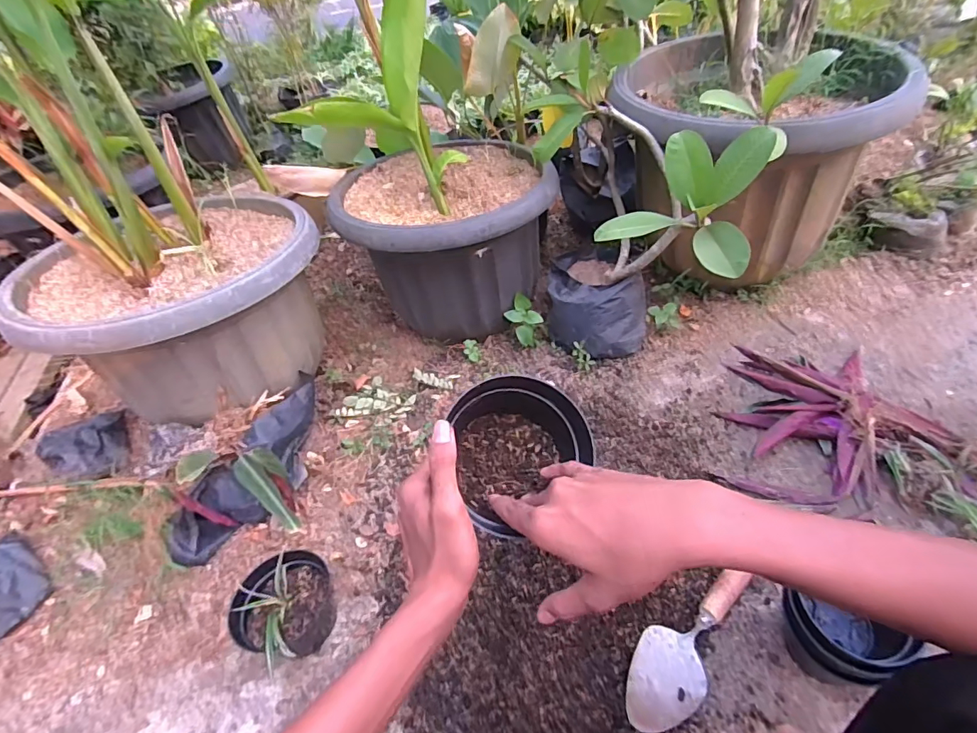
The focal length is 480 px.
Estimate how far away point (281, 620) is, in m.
0.628
